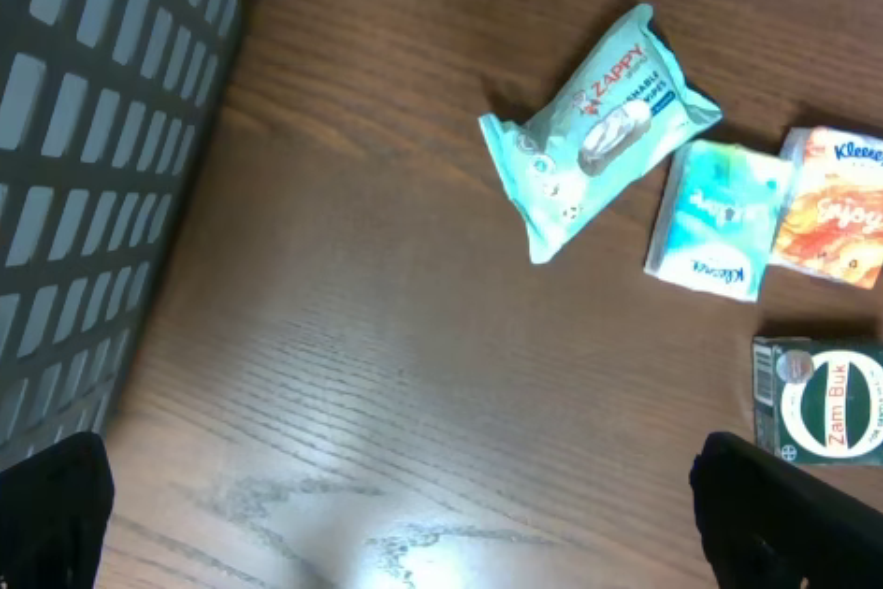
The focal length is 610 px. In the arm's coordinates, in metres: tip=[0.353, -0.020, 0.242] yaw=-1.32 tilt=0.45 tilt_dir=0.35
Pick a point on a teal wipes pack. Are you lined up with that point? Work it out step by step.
Teal wipes pack: pixel (625, 113)
Where the gripper would land: (414, 309)
Gap right in the image ≈ 0.102 m
Gap up in the image ≈ 0.102 m
Image right, in the arm's axes = (cos(yaw), sin(yaw)) = (cos(-1.32), sin(-1.32)) = (0.248, -0.969)
Image up, in the arm's axes = (-sin(yaw), cos(yaw)) = (0.969, 0.248)
Move = gap right * image right + gap up * image up = 0.102 * (0.248, -0.969) + 0.102 * (0.969, 0.248) = (0.124, -0.074) m
New position = tip + move = (0.353, -0.020) + (0.124, -0.074) = (0.477, -0.094) m
Distance to move = sqrt(0.124^2 + (-0.074)^2) = 0.144 m
Lined up (within 0.02 m)? 0.144 >= 0.02, so no
